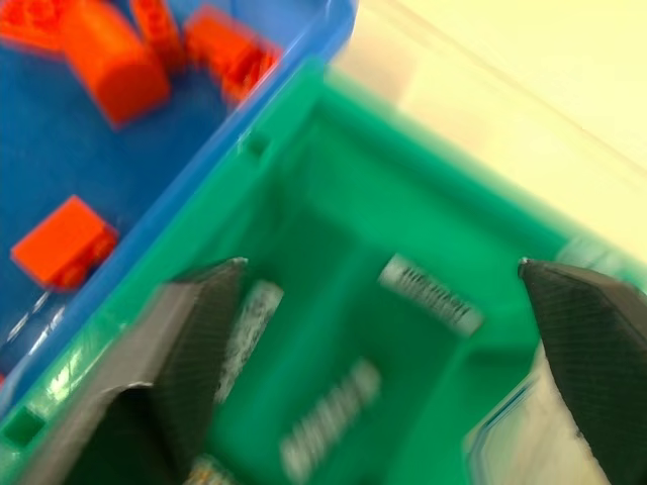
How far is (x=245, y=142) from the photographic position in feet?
0.38

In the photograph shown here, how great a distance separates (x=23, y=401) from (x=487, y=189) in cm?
13.5

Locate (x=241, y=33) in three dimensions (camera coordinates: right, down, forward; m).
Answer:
(-0.039, -0.106, 0.200)

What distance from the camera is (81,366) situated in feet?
0.32

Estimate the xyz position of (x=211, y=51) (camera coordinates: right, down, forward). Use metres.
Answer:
(-0.053, -0.096, 0.199)

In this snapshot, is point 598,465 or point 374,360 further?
point 374,360

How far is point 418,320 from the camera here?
18.7 cm

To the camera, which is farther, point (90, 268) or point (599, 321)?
point (90, 268)

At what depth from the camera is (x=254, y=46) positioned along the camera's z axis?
19.9cm

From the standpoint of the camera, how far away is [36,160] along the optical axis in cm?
19.6

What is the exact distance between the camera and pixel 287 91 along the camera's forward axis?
0.12 m

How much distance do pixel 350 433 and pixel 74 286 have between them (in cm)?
13.5

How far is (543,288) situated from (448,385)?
10.7 cm

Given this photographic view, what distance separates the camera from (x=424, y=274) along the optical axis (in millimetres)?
189

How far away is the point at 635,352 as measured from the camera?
6.2 centimetres

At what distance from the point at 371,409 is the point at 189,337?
0.13 meters

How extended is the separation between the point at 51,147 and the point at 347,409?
0.631ft

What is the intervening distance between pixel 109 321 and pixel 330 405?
0.355 ft

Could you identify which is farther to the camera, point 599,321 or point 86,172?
point 86,172

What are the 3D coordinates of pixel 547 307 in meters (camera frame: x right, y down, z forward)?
(0.051, 0.015, 0.088)

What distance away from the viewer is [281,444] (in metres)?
0.17
